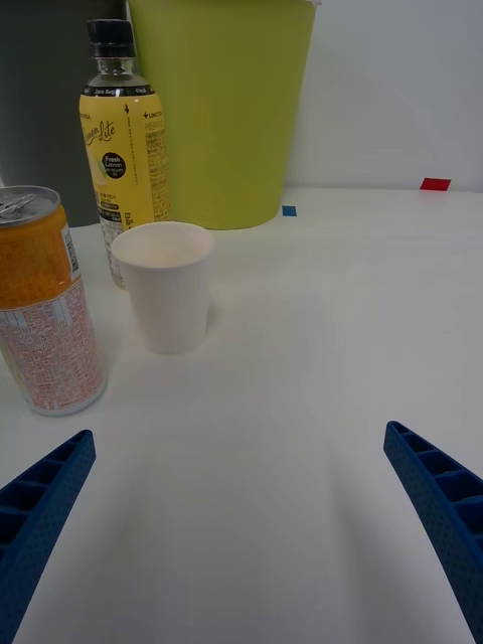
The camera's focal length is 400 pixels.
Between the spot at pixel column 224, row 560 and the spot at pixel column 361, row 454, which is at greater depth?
The spot at pixel column 361, row 454.
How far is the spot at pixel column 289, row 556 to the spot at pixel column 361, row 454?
Close to 3.0 inches.
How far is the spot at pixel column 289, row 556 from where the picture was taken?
Looks like 7.5 inches.
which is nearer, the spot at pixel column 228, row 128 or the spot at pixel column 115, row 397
The spot at pixel column 115, row 397 is nearer.
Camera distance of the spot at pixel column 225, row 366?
It's 11.7 inches away.
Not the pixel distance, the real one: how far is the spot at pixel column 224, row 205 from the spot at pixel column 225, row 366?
Straight line: 9.5 inches.
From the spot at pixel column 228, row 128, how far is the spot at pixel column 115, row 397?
Best guess: 11.8 inches.
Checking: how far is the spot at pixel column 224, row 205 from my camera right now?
It's about 18.4 inches away.
